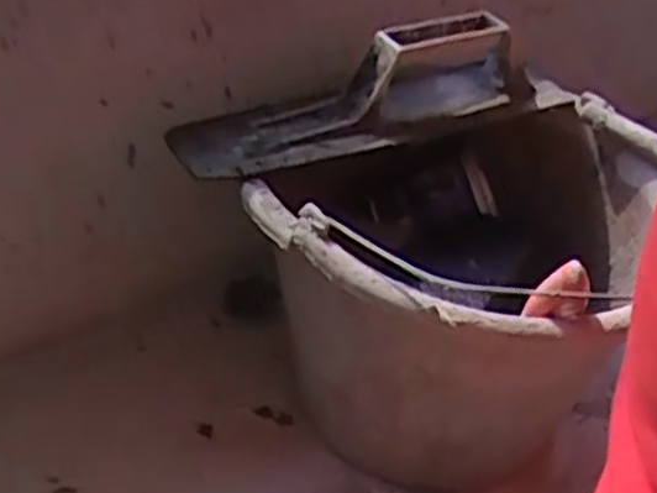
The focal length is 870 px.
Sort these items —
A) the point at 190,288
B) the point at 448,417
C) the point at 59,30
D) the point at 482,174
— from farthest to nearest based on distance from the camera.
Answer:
the point at 190,288, the point at 482,174, the point at 448,417, the point at 59,30

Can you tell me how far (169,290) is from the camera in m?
0.690

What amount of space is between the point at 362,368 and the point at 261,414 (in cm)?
13.1

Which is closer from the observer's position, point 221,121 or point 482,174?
point 221,121

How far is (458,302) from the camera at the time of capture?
433 millimetres

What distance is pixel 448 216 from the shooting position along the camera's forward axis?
0.614 meters

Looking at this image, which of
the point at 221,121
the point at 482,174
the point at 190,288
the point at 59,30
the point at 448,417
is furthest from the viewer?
the point at 190,288

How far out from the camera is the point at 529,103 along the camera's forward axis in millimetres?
599

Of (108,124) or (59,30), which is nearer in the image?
(59,30)

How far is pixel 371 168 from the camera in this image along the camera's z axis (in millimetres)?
562

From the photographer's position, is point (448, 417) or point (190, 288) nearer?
point (448, 417)

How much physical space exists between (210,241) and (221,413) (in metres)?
0.122

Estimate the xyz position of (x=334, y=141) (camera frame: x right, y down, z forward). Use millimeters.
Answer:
(4, -66, 548)

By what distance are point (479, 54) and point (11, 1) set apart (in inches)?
11.75

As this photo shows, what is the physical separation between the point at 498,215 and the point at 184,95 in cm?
24.2

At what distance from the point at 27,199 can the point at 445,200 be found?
279 mm

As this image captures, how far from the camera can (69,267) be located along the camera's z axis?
2.119 ft

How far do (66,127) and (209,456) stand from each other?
0.820 ft

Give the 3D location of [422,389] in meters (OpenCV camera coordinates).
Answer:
(0.054, 0.082, 0.498)

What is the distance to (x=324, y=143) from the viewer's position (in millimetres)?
546

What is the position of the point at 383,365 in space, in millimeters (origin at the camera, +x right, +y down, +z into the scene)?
(32, 70, 510)

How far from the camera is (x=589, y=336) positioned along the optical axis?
0.438m

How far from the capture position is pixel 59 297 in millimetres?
667
